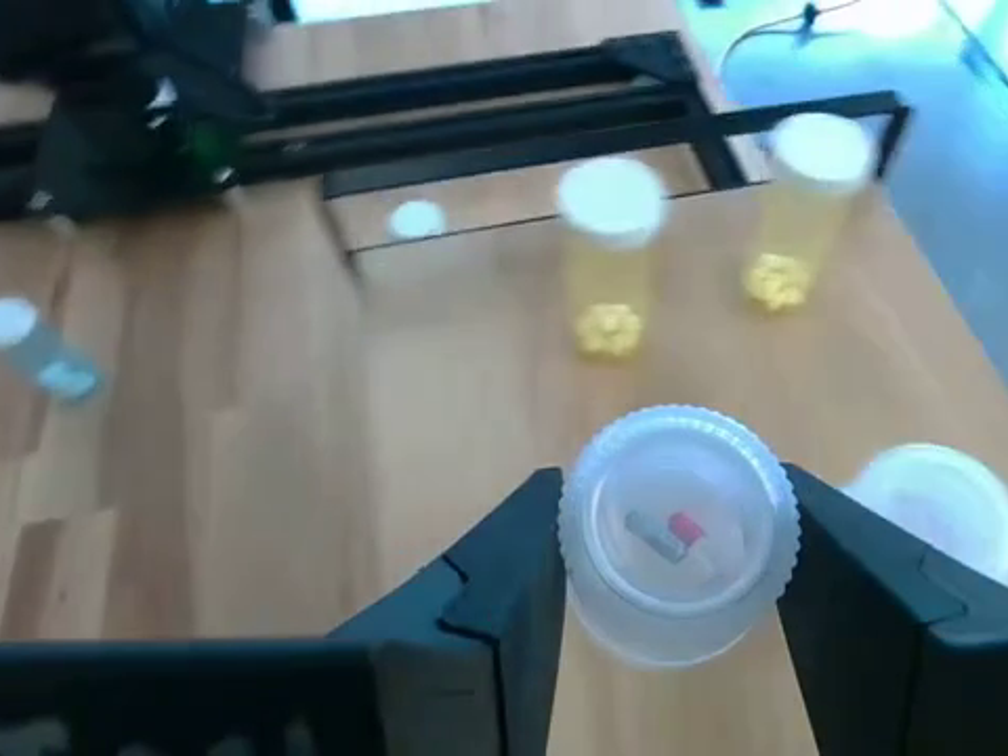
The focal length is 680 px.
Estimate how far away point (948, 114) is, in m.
1.825
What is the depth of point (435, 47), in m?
0.520
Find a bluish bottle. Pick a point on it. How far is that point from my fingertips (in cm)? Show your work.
Where the fingertips would meet: at (673, 495), depth ~ 10.9 cm
Bluish bottle: at (26, 345), depth ~ 32.7 cm
Ahead = object depth - fingertip depth = 32.7 - 10.9 = 21.8 cm
Right of the fingertips ~ -29.3 cm
Down from the fingertips ~ -3.5 cm
Total distance = sqrt(ahead**2 + right**2 + down**2) = sqrt(21.8**2 + (-29.3)**2 + (-3.5)**2) = 36.7 cm
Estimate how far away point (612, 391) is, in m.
0.207
